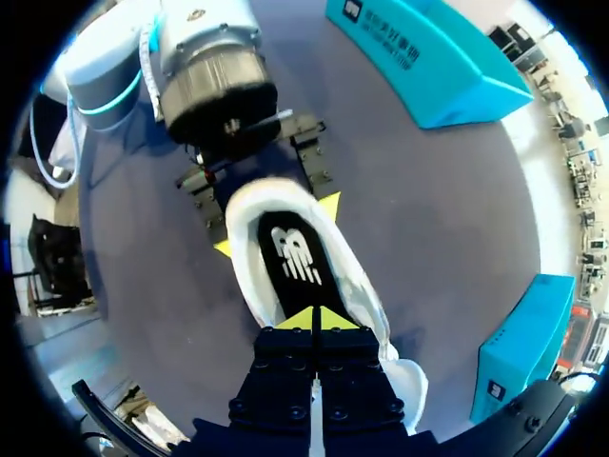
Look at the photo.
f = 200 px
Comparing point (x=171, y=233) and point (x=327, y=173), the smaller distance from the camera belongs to point (x=327, y=173).
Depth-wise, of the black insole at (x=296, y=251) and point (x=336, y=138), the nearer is the black insole at (x=296, y=251).
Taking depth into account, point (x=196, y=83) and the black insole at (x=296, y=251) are 6 inches apart.
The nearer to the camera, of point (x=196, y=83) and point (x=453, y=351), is point (x=196, y=83).
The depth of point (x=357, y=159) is 9 inches.
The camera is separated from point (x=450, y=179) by 10 inches.
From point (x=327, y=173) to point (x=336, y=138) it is 4 inches.
